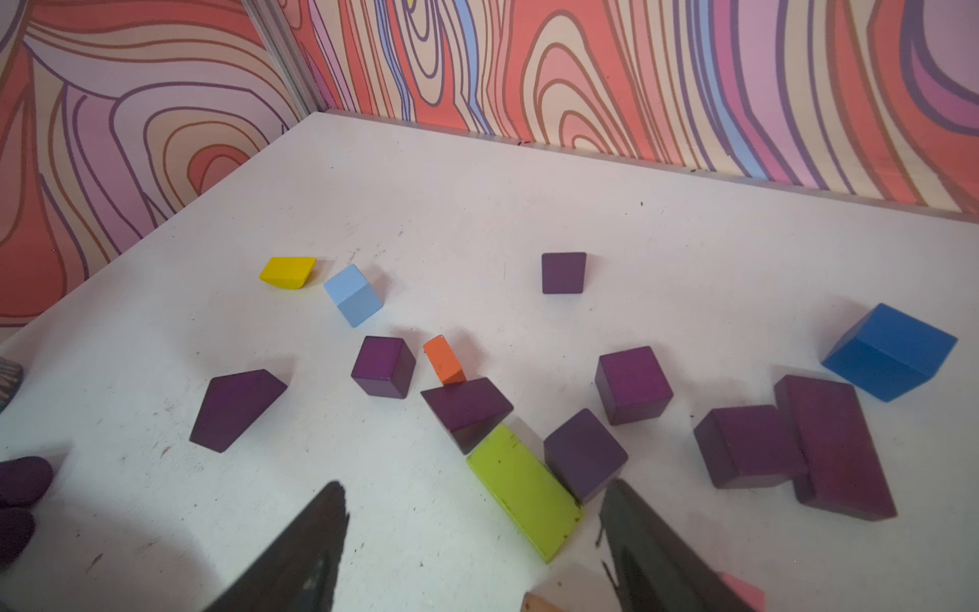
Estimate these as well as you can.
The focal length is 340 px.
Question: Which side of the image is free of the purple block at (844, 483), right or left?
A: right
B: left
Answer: B

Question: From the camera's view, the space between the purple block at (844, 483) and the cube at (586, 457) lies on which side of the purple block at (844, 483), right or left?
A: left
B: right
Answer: A

